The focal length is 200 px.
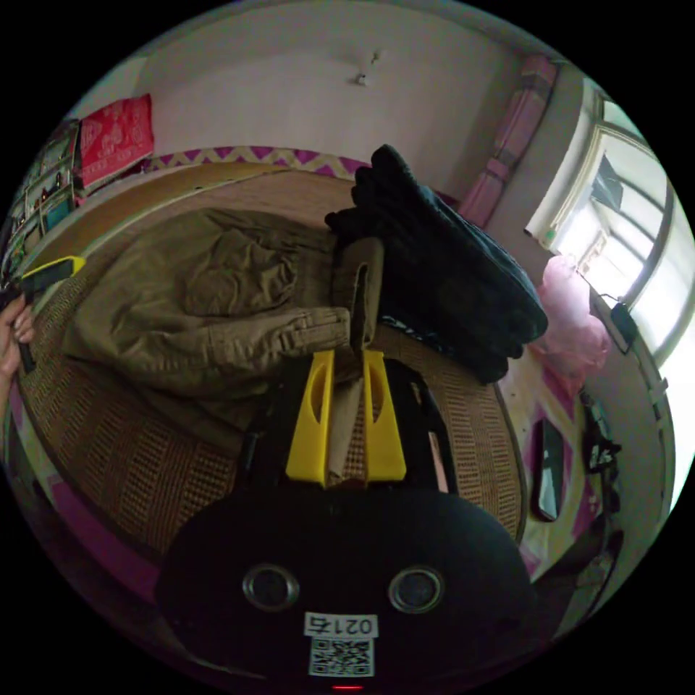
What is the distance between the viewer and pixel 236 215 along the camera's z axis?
347 millimetres

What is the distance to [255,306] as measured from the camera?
0.29 meters

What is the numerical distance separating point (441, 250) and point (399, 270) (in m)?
0.08

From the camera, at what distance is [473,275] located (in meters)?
0.30

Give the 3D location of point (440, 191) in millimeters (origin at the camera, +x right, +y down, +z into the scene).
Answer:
(988, -1656, 1582)

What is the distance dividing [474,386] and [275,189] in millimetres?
1150

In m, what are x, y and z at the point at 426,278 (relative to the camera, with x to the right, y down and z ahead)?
(0.145, -0.132, 0.332)

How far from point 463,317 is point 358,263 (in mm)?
211

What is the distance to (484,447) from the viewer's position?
0.903 ft

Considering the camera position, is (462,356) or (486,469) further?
(462,356)

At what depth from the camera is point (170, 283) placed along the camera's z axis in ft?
0.87

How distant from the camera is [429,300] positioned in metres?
0.35

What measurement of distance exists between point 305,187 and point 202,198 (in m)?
0.61

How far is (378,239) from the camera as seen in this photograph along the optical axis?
1.099ft

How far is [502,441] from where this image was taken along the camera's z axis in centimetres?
28.9

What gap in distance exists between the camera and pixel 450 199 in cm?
161.7

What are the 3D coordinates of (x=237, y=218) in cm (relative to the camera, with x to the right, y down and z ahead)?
(-22.6, -28.7, 34.7)

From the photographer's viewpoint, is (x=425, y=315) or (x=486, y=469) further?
(x=425, y=315)

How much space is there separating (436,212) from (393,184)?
9.2 cm

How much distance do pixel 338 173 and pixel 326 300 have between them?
2.05 metres
